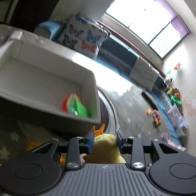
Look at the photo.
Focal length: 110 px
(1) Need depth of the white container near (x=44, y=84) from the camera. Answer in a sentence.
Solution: In camera coordinates, the white container near (x=44, y=84) has a depth of 28.4 centimeters.
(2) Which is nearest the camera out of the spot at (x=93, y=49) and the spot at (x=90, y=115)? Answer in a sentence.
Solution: Of the spot at (x=93, y=49) and the spot at (x=90, y=115), the lower depth value goes to the spot at (x=90, y=115).
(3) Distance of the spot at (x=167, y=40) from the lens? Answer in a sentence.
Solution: The spot at (x=167, y=40) has a depth from the camera of 228.8 centimeters.
